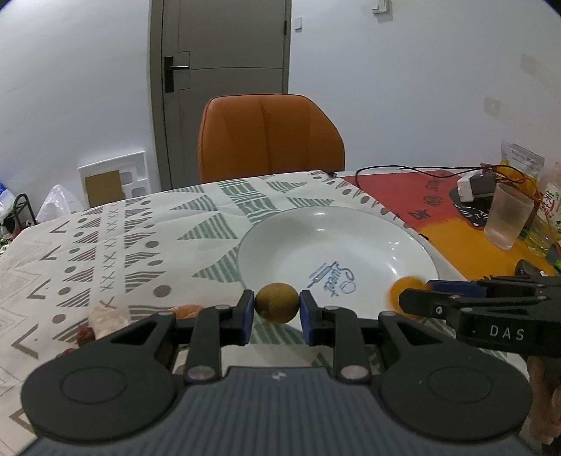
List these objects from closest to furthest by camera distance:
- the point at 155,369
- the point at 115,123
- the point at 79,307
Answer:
the point at 155,369 < the point at 79,307 < the point at 115,123

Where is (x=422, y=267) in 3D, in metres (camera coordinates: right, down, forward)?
(0.154, 0.036, 0.249)

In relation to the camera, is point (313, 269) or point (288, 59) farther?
point (288, 59)

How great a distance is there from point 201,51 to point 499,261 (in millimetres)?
1682

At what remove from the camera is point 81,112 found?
1.093 metres

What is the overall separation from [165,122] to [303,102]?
100.9 centimetres

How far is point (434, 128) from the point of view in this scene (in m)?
0.750

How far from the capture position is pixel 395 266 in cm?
27.8

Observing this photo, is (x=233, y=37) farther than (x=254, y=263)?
Yes

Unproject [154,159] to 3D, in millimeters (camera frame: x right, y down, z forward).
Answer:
(-781, -472, 1462)

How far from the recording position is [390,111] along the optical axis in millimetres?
916

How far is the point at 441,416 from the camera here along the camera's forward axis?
38 mm

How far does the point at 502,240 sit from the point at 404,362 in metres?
0.472

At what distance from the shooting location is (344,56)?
3.385ft

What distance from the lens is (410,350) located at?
6.4cm

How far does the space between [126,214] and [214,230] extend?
17.4cm

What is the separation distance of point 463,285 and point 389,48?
104.7cm

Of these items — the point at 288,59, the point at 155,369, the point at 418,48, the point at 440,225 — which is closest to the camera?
the point at 155,369

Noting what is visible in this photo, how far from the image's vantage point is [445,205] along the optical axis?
477mm

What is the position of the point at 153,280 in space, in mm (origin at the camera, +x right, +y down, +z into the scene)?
(-134, 49, 254)

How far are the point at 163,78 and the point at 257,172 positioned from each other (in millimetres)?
1069

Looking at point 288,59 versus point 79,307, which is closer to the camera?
point 79,307

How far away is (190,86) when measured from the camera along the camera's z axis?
1.330 m
